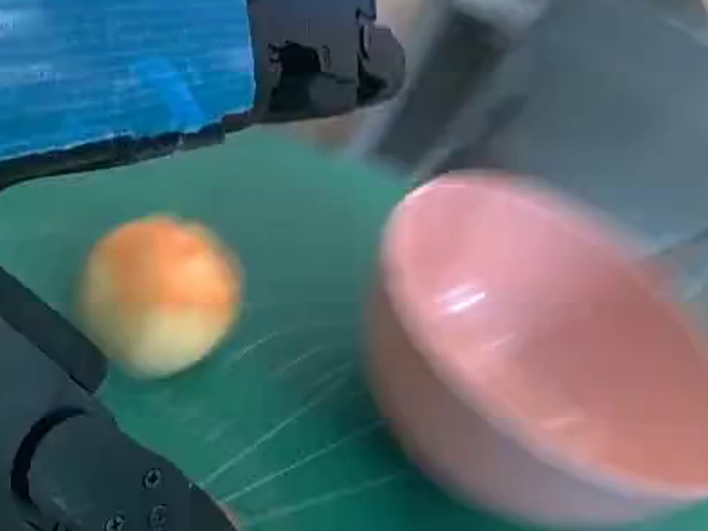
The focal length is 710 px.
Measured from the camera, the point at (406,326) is 30.7 cm away.
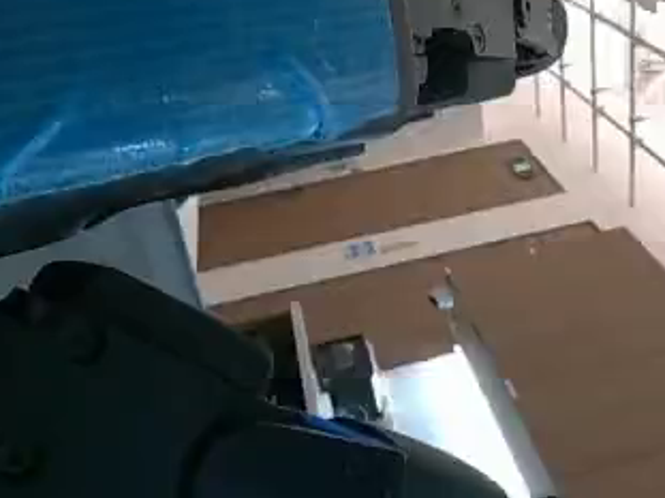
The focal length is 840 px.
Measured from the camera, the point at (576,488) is 289.6 cm away.
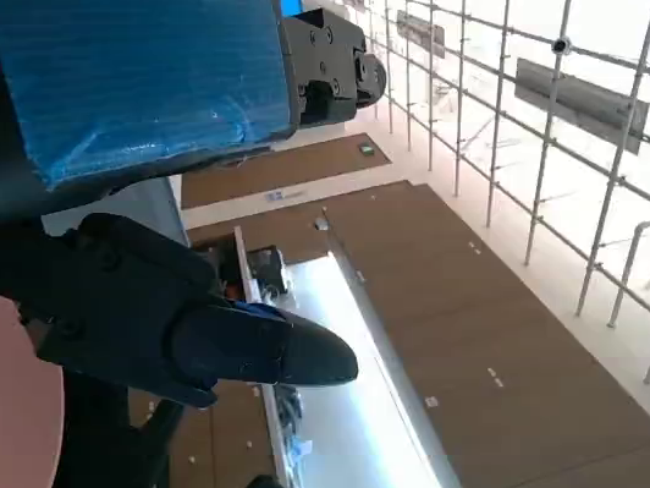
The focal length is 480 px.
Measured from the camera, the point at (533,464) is 239.1 cm away.
